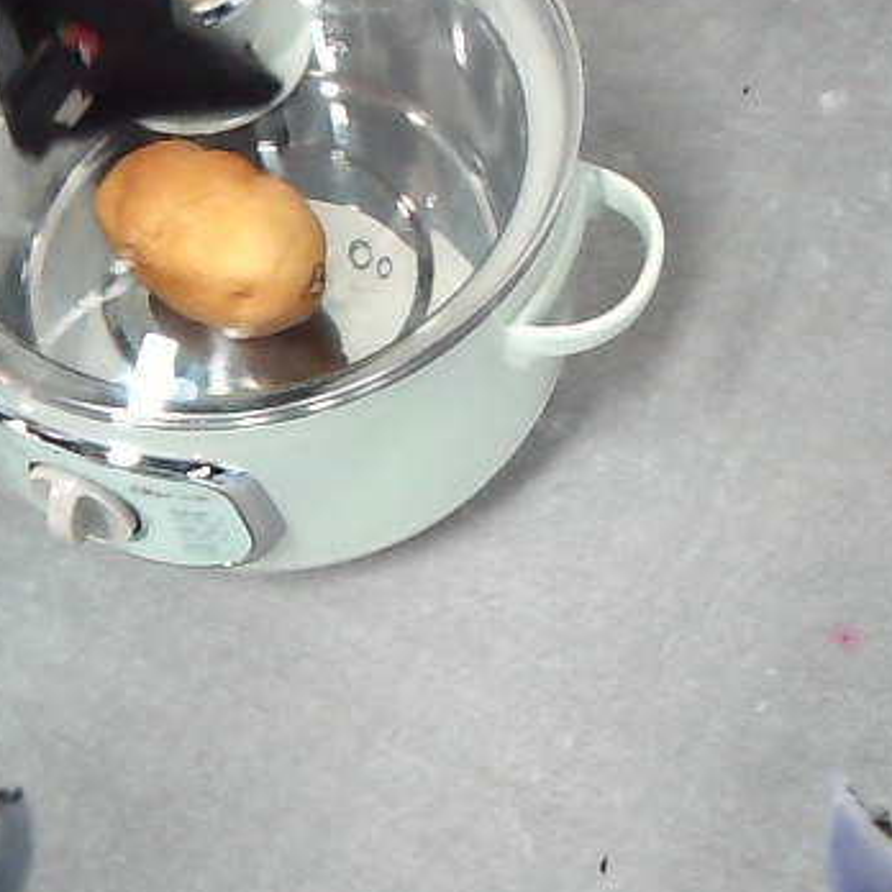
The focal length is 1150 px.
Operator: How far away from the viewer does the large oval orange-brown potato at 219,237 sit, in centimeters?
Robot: around 40.3 cm
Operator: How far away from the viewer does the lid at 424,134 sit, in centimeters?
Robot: around 46.8 cm
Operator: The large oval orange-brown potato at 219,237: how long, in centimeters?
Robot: around 9.0 cm
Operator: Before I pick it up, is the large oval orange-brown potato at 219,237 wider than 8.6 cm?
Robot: no
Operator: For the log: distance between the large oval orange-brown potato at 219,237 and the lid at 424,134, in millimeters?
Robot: around 114 mm
